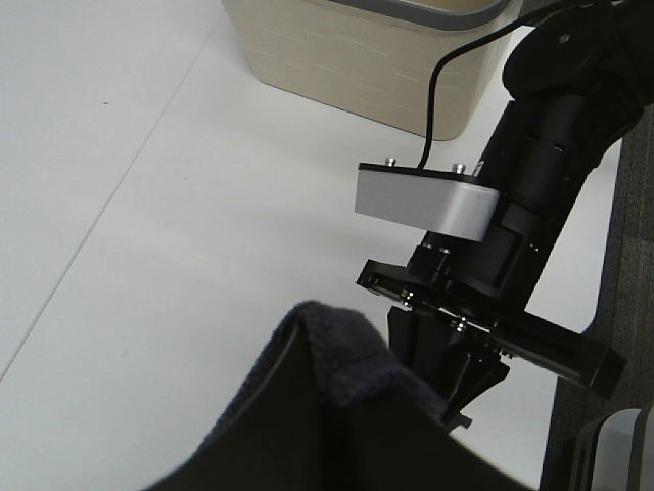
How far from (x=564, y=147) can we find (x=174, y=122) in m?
0.546

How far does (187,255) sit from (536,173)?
17.00 inches

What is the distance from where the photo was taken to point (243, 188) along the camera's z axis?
645 millimetres

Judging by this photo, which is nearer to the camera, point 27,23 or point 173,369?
point 173,369

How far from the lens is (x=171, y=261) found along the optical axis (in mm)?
617

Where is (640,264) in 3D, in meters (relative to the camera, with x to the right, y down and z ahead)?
(0.808, 0.105, 1.306)

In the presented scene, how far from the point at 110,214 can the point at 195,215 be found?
0.382 ft

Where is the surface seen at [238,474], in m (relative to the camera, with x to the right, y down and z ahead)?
(-0.010, 0.030, 0.062)

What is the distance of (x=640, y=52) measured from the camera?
288 mm

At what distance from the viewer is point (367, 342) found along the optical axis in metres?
0.103

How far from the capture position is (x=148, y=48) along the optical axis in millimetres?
786

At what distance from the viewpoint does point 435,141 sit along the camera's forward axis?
0.632m

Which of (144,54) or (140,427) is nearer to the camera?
(140,427)

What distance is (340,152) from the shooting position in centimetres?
64.6

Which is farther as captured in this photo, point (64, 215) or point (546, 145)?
point (64, 215)

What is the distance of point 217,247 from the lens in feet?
2.018

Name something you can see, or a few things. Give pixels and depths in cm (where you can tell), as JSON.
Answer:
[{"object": "beige bin", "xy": [378, 52], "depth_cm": 53.0}, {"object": "towel", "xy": [327, 419]}]

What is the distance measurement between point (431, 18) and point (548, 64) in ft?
0.528
